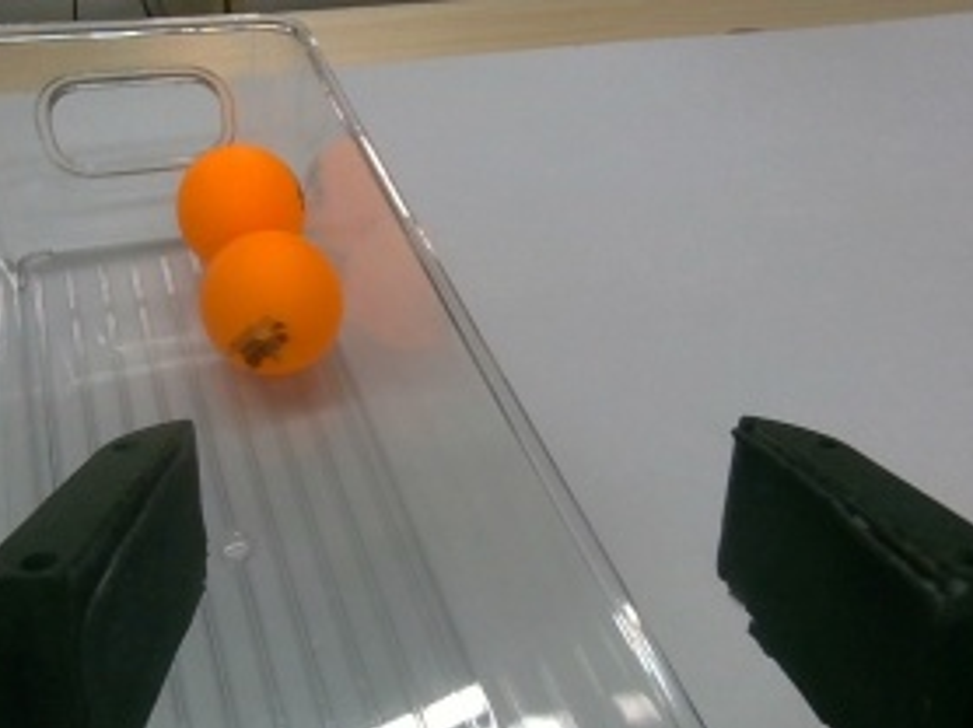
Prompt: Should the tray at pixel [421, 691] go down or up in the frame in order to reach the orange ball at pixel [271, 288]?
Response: up

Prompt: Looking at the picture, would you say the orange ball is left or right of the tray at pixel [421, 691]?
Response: left

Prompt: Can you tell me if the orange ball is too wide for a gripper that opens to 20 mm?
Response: yes

